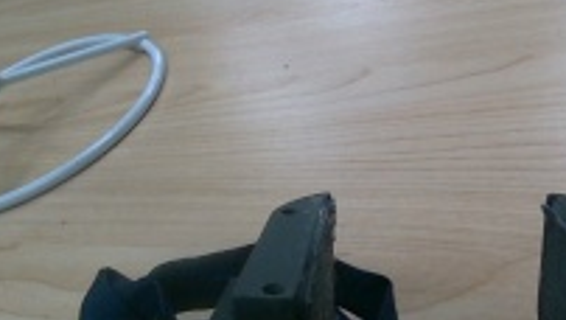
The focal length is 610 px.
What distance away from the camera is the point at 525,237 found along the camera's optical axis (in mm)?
161

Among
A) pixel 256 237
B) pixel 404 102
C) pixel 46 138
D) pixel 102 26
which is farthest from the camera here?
pixel 102 26

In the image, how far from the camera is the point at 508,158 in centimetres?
18.5

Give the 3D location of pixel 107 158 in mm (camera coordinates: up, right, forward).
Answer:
(0, -72, 274)

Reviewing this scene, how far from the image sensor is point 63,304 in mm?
214

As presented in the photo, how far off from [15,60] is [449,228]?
12.27 inches

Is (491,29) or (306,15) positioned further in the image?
(306,15)

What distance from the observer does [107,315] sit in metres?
0.17

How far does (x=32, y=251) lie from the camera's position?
24.3 cm

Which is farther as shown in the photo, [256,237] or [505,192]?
[256,237]

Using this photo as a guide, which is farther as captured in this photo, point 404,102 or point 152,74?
point 152,74

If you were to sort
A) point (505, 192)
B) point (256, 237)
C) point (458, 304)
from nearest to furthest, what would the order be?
point (458, 304), point (505, 192), point (256, 237)

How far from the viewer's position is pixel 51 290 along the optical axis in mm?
222

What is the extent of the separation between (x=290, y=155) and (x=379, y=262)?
0.220ft

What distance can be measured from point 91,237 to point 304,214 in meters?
0.16

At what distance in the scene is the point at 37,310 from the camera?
0.710 ft

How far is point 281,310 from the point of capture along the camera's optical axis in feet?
0.24

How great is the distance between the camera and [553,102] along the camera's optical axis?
0.644 feet

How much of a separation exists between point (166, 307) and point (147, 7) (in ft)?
0.84

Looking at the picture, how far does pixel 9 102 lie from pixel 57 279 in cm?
15.9

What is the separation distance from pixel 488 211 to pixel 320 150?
72 mm

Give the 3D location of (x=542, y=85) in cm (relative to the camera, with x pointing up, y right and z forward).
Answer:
(2.7, 9.1, 20.5)

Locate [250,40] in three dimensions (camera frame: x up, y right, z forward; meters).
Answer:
(0.057, -0.014, 0.309)
